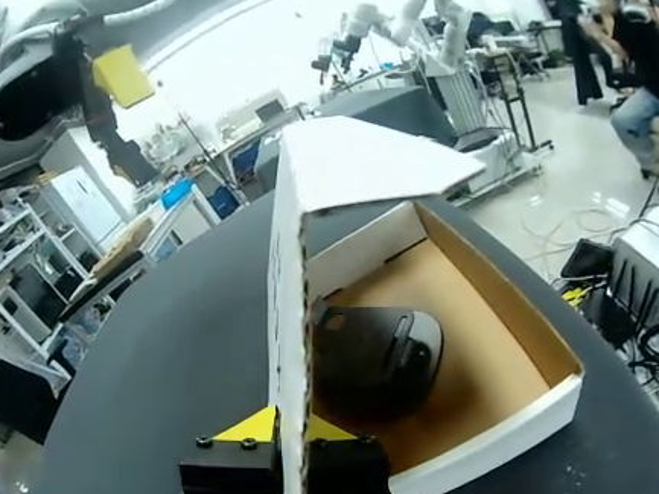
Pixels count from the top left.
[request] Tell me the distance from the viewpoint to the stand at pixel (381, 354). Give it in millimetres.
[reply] It's 193 millimetres away.
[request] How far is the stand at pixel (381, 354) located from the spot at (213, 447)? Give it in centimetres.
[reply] About 14 centimetres.
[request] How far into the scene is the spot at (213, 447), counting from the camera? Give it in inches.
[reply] I'd estimate 3 inches.
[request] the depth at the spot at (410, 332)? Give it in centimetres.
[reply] Roughly 20 centimetres.
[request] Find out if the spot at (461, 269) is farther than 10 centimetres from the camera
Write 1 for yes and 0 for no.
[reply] 1
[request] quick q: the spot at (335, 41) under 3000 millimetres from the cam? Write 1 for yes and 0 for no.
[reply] 1
